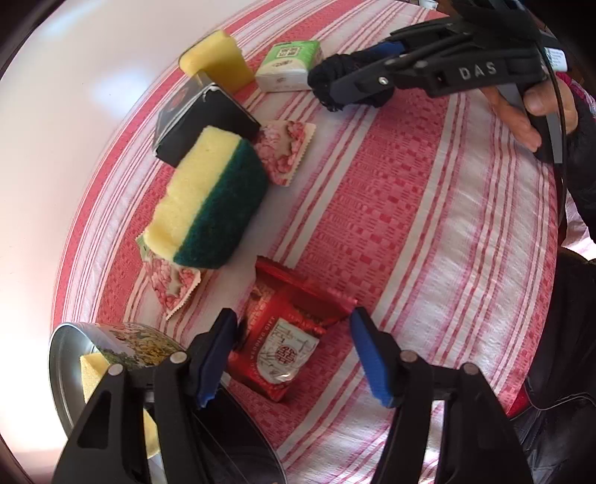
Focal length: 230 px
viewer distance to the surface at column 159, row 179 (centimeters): 19.9
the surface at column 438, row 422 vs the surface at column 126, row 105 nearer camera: surface at column 438, row 422
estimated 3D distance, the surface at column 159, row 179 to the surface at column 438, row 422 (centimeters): 31.8
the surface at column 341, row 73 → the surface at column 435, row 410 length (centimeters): 23.3
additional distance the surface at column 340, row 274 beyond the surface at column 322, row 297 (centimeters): 2.5
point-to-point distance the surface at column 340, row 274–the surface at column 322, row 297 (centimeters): 3.0
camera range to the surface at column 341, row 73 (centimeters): 11.7
